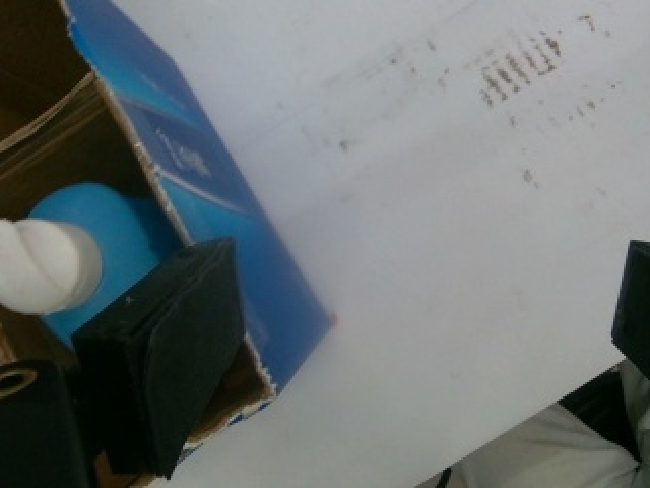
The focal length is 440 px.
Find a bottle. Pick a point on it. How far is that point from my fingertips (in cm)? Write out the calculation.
Where the fingertips would meet: at (422, 273), depth ≈ 11.4 cm
Bottle: at (66, 259), depth ≈ 15.0 cm
Ahead = object depth − fingertip depth = 15.0 − 11.4 = 3.6 cm
Right of the fingertips ≈ -11.9 cm
Down from the fingertips ≈ -0.2 cm
Total distance = √(ahead² + right² + down²) = √(3.6² + (-11.9)² + (-0.2)²) = 12.4 cm
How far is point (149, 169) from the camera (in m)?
0.178
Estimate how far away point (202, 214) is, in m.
0.204
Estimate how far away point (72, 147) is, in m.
0.208
